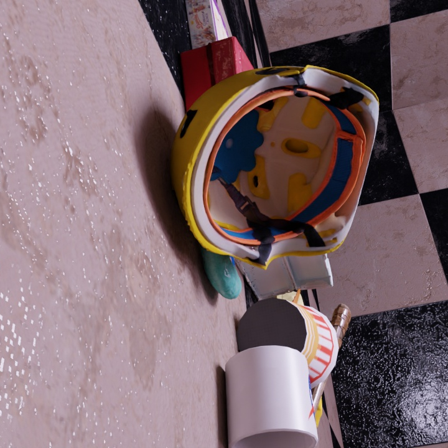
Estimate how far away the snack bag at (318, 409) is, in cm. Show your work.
Edge pixels: (279, 294), (319, 425)
Real span ≈ 25.8 cm
Apparent span = sqrt((319 - 279)^2 + (425 - 294)^2) = 137 px
Focal length ≈ 570 px
Depth = focal length * real span / apparent span = 570 * 25.8 / 137 = 107.3 cm
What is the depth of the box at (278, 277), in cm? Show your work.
Edge pixels: (246, 280), (332, 272)
Real span ≈ 13.4 cm
Apparent span = sqrt((332 - 246)^2 + (280 - 272)^2) = 86 px
Depth = focal length * real span / apparent span = 570 * 13.4 / 86 = 88.8 cm
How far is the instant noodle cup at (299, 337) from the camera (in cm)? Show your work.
Edge pixels: (242, 315), (336, 362)
Real span ≈ 14.2 cm
Apparent span = sqrt((336 - 242)^2 + (362 - 315)^2) = 105 px
Depth = focal length * real span / apparent span = 570 * 14.2 / 105 = 77.1 cm
